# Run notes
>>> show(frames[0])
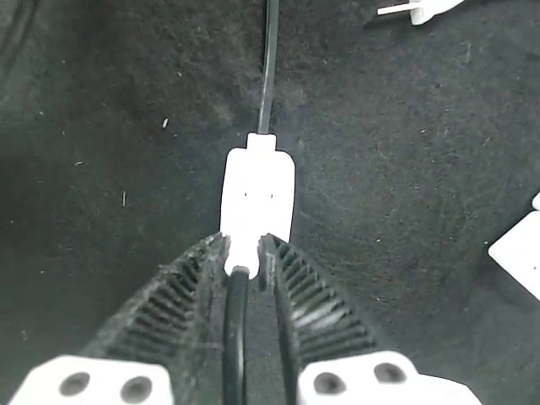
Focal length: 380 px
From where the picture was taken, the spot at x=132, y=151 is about 159 mm away.
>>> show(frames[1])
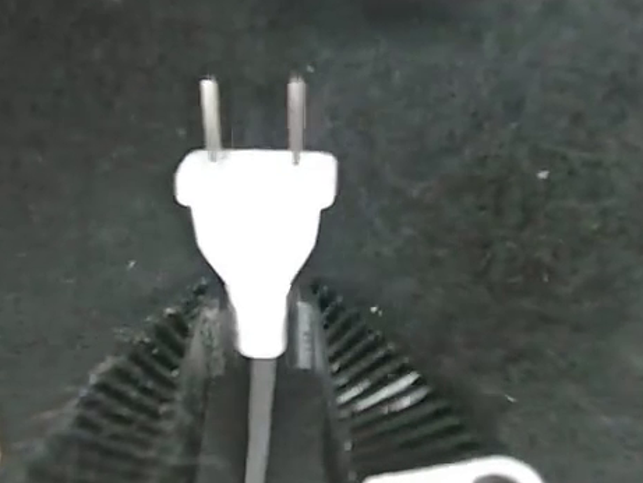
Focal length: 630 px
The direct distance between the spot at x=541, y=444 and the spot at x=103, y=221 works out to 101 mm.
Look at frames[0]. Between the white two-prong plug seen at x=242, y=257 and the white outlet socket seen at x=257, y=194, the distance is 24 mm.
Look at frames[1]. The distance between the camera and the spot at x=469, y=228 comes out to 112 mm.
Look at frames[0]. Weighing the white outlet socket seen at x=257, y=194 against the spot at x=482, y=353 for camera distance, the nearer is the white outlet socket seen at x=257, y=194.
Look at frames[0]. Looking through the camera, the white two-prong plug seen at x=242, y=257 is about 132 mm away.
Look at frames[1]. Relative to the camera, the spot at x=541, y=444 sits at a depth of 139 mm.
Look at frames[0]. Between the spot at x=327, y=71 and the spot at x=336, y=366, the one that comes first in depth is the spot at x=336, y=366.
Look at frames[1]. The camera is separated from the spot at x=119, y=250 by 113 mm.
